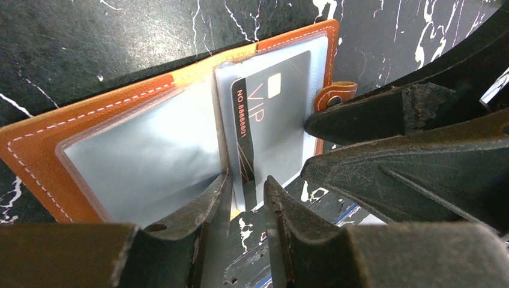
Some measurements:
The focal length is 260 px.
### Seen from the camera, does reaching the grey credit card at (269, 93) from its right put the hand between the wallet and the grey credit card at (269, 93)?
no

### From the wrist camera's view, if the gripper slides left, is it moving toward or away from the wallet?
toward

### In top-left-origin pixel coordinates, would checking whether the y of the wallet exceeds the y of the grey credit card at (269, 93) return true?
yes

